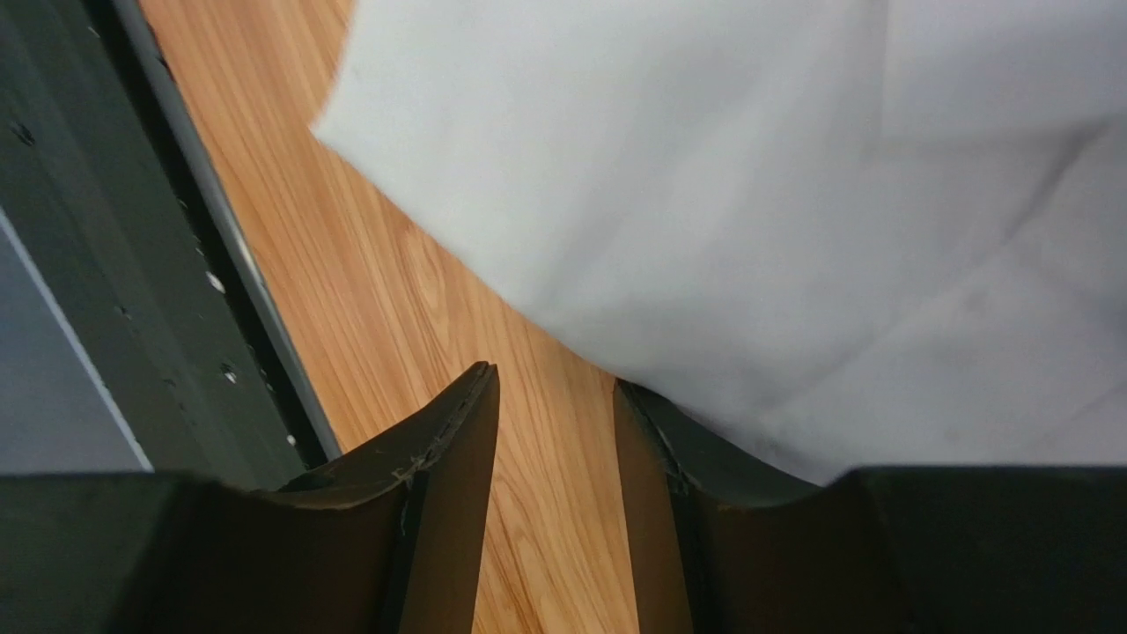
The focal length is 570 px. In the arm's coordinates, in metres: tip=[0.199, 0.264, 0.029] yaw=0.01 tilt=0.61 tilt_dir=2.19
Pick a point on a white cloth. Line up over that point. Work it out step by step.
White cloth: pixel (784, 192)
Going straight down, the gripper lands at: (574, 356)
Error right in the picture ≈ 0.051 m
Error up in the picture ≈ 0.050 m
Picture right, in the arm's axes = (cos(yaw), sin(yaw)) = (cos(0.01), sin(0.01)) = (1.000, 0.010)
Picture up, in the arm's axes = (-sin(yaw), cos(yaw)) = (-0.010, 1.000)
Move = error right × picture right + error up × picture up = 0.051 × (1.000, 0.010) + 0.050 × (-0.010, 1.000) = (0.050, 0.051) m
Goal = tip + move = (0.199, 0.264) + (0.050, 0.051) = (0.249, 0.315) m
Length of the move = √(0.050² + 0.051²) = 0.071 m
Lined up to begin with (within 0.02 m)? 0.071 ≥ 0.02, so no
